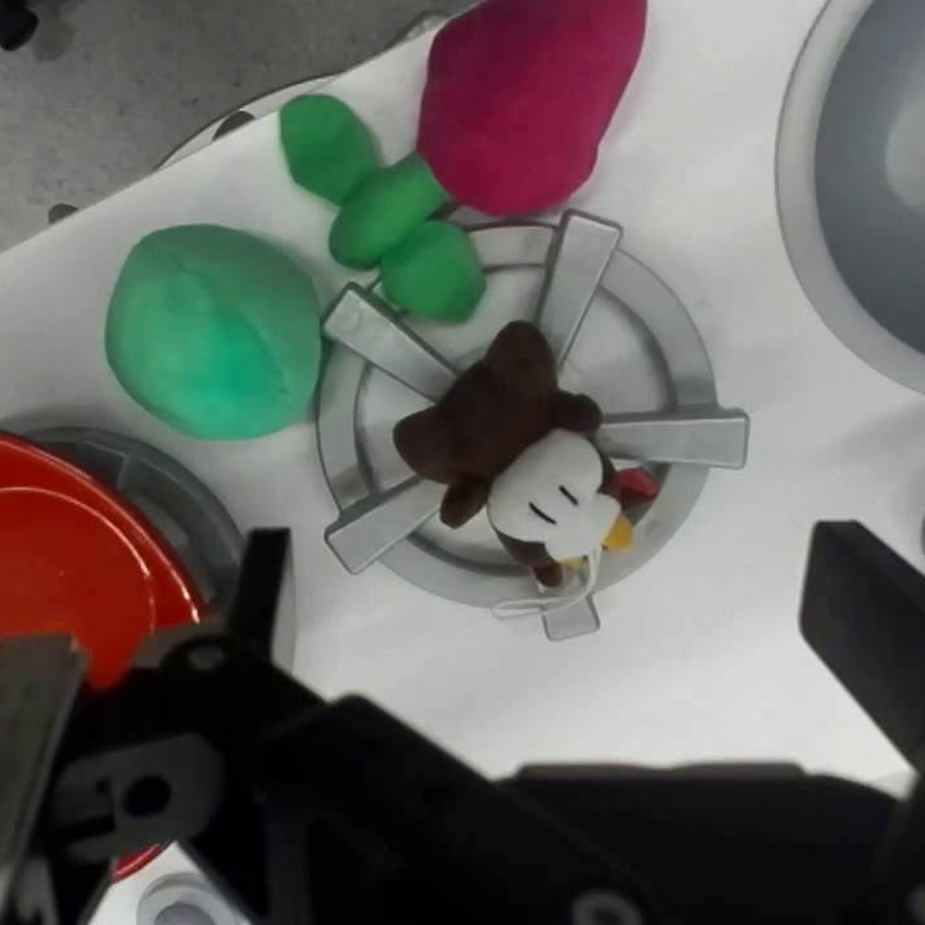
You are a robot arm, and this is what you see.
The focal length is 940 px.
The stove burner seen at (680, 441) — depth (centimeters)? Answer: about 30.2 centimeters
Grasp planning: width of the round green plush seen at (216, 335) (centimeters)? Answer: about 6.6 centimeters
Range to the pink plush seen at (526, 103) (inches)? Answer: about 10.3 inches
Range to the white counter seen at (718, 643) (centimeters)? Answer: about 34.3 centimeters
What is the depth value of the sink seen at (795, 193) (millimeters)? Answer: about 295 millimeters
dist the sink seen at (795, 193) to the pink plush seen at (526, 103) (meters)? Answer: about 0.096 meters
